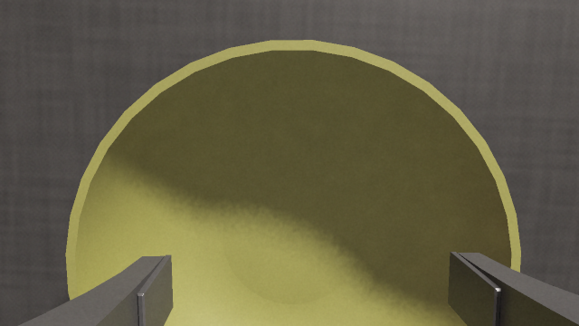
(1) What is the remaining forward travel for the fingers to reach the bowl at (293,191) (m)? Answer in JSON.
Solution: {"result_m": 0.060}
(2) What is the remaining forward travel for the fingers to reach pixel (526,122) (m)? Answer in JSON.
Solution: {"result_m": 0.061}
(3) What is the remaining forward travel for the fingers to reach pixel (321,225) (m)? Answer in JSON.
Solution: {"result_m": 0.059}
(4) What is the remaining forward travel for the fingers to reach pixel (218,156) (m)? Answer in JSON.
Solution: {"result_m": 0.057}
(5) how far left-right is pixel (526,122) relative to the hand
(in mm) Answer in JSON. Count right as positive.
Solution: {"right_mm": 92}
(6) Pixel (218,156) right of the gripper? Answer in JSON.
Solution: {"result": false}
